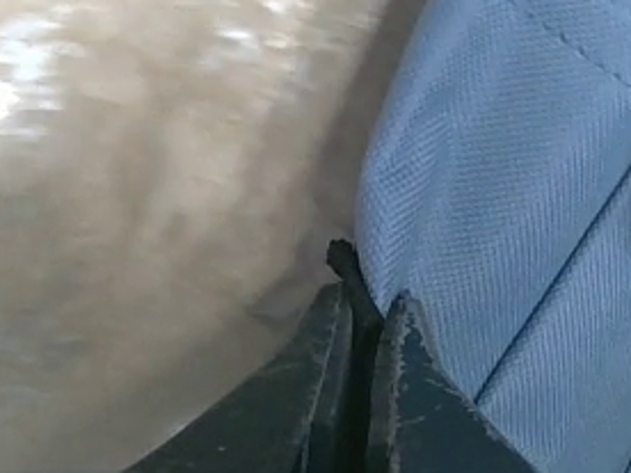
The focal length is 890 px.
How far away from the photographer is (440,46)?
146mm

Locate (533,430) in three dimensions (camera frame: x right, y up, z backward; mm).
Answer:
(39, -35, -159)

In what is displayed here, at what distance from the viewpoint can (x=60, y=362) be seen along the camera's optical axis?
0.164 metres

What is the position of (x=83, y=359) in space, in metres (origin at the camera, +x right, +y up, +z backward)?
(-0.040, -0.021, -0.164)

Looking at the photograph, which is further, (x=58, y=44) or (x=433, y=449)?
(x=58, y=44)

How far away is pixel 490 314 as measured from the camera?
155 mm

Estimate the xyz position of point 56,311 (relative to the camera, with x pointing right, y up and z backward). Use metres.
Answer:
(-0.044, -0.013, -0.162)

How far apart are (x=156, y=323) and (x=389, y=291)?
0.046m

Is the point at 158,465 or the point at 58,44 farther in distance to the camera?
the point at 58,44

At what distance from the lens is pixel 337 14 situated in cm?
16.0

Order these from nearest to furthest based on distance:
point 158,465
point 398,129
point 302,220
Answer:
point 158,465
point 398,129
point 302,220

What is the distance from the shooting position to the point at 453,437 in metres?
0.086

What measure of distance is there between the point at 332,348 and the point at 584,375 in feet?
0.218

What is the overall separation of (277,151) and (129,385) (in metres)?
0.050

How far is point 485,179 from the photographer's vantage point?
151 mm

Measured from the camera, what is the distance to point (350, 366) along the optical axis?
11.3cm

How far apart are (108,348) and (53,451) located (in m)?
0.021

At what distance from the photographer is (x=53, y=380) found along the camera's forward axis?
16.4 centimetres

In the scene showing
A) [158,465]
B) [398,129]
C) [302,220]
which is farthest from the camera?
[302,220]

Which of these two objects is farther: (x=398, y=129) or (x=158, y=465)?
(x=398, y=129)

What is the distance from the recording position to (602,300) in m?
0.159

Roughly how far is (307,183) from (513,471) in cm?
9.3

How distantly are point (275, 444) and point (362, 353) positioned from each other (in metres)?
0.034
